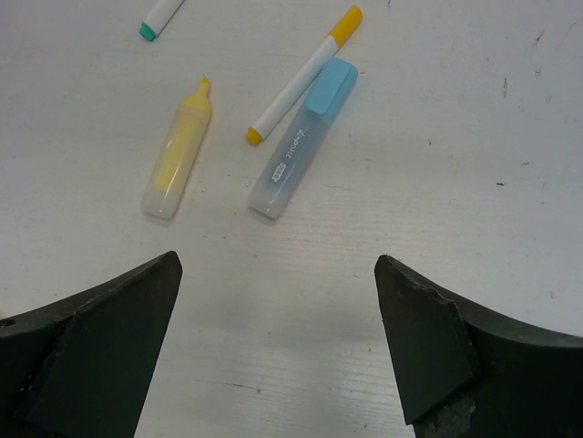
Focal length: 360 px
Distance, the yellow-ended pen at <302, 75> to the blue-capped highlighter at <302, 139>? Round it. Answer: 5 cm
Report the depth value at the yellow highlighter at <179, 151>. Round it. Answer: 24 cm
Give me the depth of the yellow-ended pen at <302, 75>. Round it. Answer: 25 cm
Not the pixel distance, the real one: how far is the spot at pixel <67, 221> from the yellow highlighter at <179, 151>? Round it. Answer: 10 cm
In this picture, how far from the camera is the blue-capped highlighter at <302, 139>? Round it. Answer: 23 cm
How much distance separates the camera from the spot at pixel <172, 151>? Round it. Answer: 24 cm
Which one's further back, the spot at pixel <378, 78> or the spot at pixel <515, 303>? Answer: The spot at pixel <378, 78>
